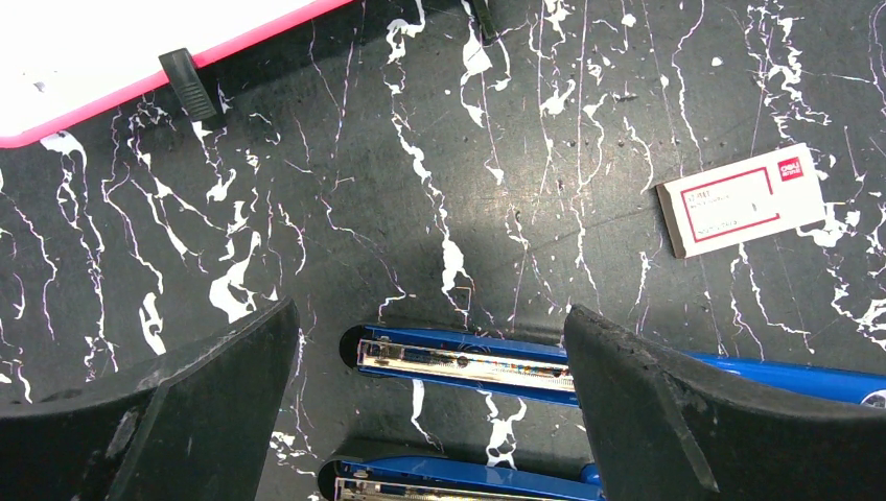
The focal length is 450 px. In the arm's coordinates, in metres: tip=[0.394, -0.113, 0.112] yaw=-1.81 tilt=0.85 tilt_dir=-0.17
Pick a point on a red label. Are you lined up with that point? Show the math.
Red label: at (789, 166)
Spot straight below the gripper: (444, 283)
Gap right in the picture ≈ 0.167 m
Gap up in the picture ≈ 0.059 m
Picture right, in the arm's axes = (cos(yaw), sin(yaw)) = (cos(-1.81), sin(-1.81)) = (-0.237, -0.972)
Picture up, in the arm's axes = (-sin(yaw), cos(yaw)) = (0.972, -0.237)
Move = gap right × picture right + gap up × picture up = 0.167 × (-0.237, -0.972) + 0.059 × (0.972, -0.237) = (0.018, -0.176) m
Goal = tip + move = (0.394, -0.113) + (0.018, -0.176) = (0.412, -0.289) m
Length of the move = √(0.018² + (-0.176)²) = 0.177 m
Lined up (within 0.02 m)? 0.177 ≥ 0.02, so no
